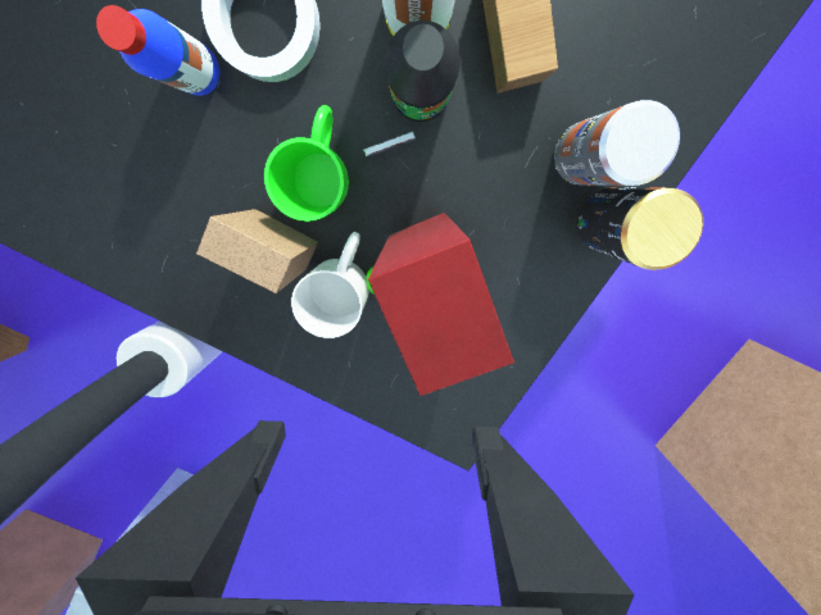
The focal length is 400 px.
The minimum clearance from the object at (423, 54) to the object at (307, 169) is 0.062 m.
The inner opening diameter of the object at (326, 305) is 0.072 m.
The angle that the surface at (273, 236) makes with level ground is 90°.
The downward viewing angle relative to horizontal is 73°.
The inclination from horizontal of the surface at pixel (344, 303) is 0°.
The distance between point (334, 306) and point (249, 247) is 0.150 m.
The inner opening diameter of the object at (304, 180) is 0.070 m.
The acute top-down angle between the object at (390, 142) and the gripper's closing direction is 20°.
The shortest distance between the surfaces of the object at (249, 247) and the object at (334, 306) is 0.008 m.
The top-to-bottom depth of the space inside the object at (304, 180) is 0.067 m.
